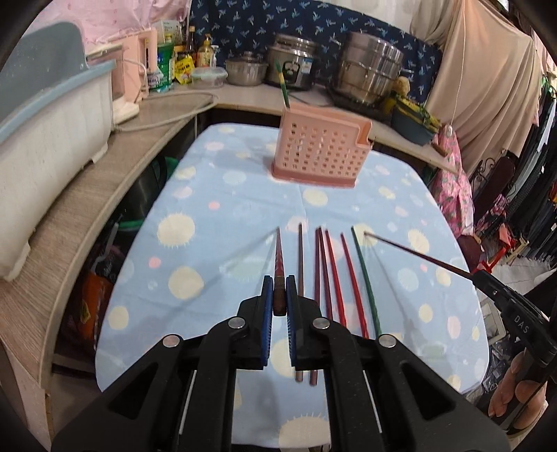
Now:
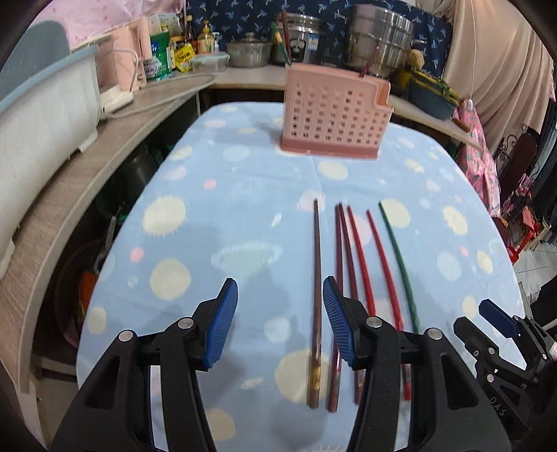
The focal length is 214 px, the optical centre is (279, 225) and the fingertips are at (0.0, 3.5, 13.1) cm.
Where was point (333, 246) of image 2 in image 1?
[313, 262]
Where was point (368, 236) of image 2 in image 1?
[340, 255]
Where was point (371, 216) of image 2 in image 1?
[344, 238]
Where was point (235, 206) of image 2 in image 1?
[236, 225]
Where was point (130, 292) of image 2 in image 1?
[150, 293]
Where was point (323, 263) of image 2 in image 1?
[305, 275]
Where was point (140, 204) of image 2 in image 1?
[153, 218]
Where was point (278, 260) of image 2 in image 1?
[271, 271]
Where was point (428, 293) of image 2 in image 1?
[388, 301]
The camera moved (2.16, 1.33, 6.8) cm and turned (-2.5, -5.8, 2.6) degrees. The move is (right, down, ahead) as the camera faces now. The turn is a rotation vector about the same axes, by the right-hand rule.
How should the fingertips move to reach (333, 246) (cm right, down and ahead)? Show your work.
Match in image 1: (313, 262)
Lens distortion: small
Without the rotation = (313, 262) rotated by (2.5, 5.8, -2.6) degrees = (337, 251)
Parallax in y = 251 − 246 = 5 px, too small to triangulate
Estimated depth ≈ 23.6 cm
Right of the camera ≈ 6.1 cm
Down from the camera ≈ 2.4 cm
From the fingertips = (right, down, depth) − fingertips = (6.1, 2.4, 23.6) − (0.0, 3.5, 13.1) = (6.1, -1.1, 10.5) cm
Between the fingers? no
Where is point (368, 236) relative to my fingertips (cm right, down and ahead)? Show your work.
Match in image 1: (340, 255)
Lens distortion: small
Without the rotation = (340, 255) rotated by (2.5, 5.8, -2.6) degrees = (365, 243)
Parallax in y = 243 − 236 = 7 px, too small to triangulate
Estimated depth ≈ 24.7 cm
Right of the camera ≈ 10.9 cm
Down from the camera ≈ 1.4 cm
From the fingertips = (right, down, depth) − fingertips = (10.9, 1.4, 24.7) − (0.0, 3.5, 13.1) = (10.9, -2.1, 11.6) cm
Between the fingers? no
